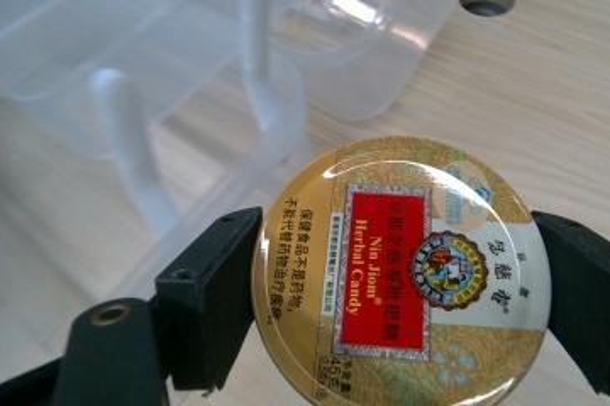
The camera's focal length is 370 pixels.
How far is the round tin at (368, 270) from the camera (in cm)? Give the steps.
Actual size ≈ 6.4 cm
Endpoints: (255, 270), (548, 270)
Size in pixels = 548 − 255 = 293 px
Distance = focal length × actual size ÷ size in pixels = 370 × 6.4 ÷ 293 = 8.1 cm
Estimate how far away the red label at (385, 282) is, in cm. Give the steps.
Actual size ≈ 3.3 cm
Endpoints: (381, 345), (391, 195)
Size in pixels = √((391 − 381)² + (345 − 195)²) = 150 px
Distance = focal length × actual size ÷ size in pixels = 370 × 3.3 ÷ 150 = 8.1 cm
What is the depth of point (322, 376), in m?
0.073
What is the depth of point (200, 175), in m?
0.266
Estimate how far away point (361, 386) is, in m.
0.072
